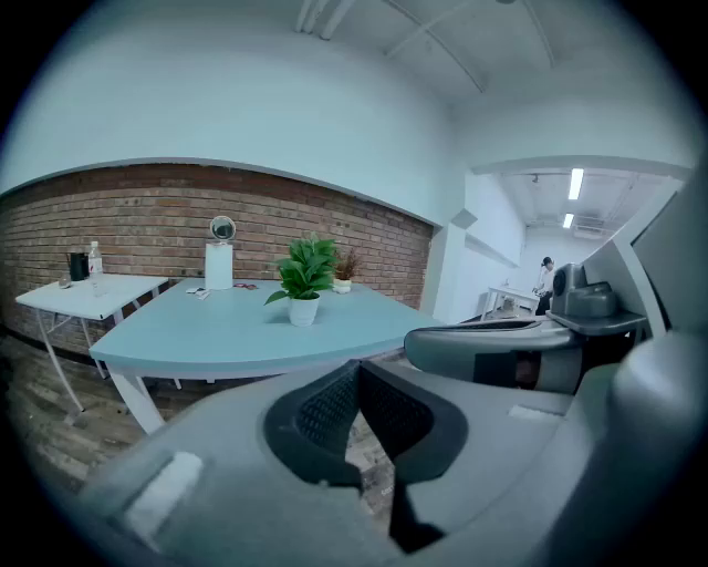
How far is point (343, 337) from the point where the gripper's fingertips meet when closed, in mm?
391

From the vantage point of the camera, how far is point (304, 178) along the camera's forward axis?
0.899m

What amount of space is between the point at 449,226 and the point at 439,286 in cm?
64.0

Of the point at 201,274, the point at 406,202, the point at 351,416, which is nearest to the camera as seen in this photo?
the point at 351,416

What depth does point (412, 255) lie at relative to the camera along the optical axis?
161.6 cm

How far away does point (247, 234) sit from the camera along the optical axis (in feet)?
2.892

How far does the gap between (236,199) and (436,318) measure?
2.079 metres

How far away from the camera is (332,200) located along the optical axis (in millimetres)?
1102

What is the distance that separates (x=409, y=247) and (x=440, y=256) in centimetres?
38.1

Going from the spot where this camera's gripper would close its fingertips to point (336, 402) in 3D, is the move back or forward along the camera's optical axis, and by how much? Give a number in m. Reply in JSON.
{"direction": "back", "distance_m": 0.032}

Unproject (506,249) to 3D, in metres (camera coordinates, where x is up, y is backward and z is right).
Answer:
(0.719, -2.991, 3.402)

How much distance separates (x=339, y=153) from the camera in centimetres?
91.7

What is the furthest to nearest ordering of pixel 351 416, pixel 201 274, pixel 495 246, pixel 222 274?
1. pixel 495 246
2. pixel 201 274
3. pixel 222 274
4. pixel 351 416

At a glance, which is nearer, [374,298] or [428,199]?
[374,298]

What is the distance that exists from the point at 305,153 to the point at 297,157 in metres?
0.064

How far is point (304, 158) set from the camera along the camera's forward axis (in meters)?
0.826

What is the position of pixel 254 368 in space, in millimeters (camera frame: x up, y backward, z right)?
(-192, -313, -222)

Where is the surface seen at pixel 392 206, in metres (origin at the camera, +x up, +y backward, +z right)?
(0.598, -1.249, 0.292)

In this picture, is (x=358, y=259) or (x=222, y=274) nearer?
(x=222, y=274)

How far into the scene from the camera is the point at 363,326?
0.573 meters

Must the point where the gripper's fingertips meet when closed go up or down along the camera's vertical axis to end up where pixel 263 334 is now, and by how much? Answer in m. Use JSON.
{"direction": "down", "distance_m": 0.094}

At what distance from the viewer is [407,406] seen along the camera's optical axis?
0.064m

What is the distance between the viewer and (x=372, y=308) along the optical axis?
773 millimetres

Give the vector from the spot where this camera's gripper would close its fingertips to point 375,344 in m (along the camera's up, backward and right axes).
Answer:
(-0.135, -0.365, 0.051)

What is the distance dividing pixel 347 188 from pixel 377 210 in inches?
14.83

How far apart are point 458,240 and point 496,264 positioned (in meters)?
2.358

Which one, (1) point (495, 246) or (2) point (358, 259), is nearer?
(2) point (358, 259)
